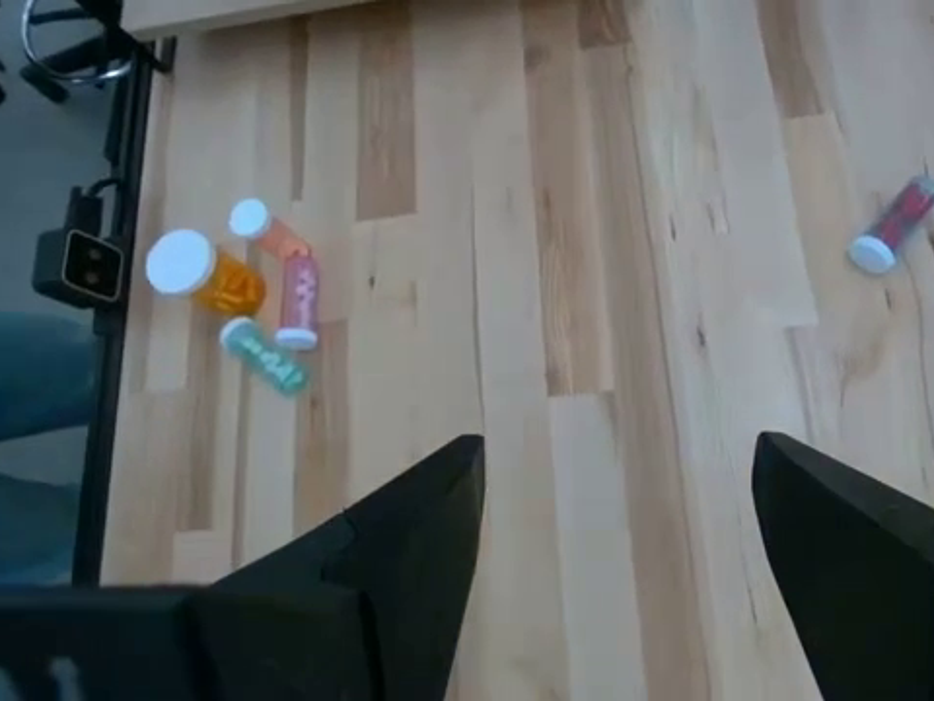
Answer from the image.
Is the tool tip left of the bottle @ (193, 271)? Yes or no? Answer: no
Teleop check — nudging the hand 18 cm forward, would it still be short of the bottle @ (193, 271)? Yes or no? Answer: yes
